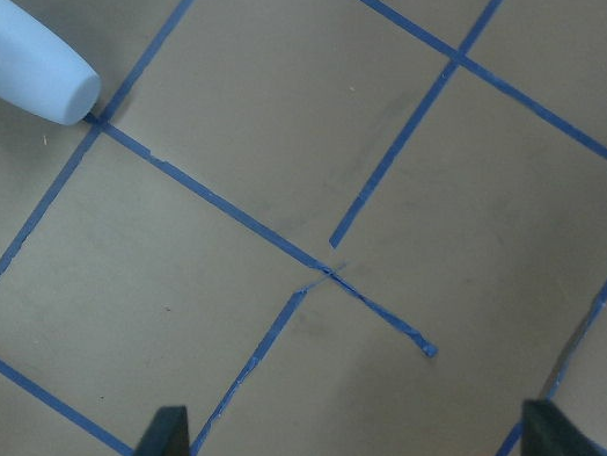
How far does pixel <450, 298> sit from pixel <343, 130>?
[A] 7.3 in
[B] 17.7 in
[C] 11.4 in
A
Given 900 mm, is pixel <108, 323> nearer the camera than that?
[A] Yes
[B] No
A
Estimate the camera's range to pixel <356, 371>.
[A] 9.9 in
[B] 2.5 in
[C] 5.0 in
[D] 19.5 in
D
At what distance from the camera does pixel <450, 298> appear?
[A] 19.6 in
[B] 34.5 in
A
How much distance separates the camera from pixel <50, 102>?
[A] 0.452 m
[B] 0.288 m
A
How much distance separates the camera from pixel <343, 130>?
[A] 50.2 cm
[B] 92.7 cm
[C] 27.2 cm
A
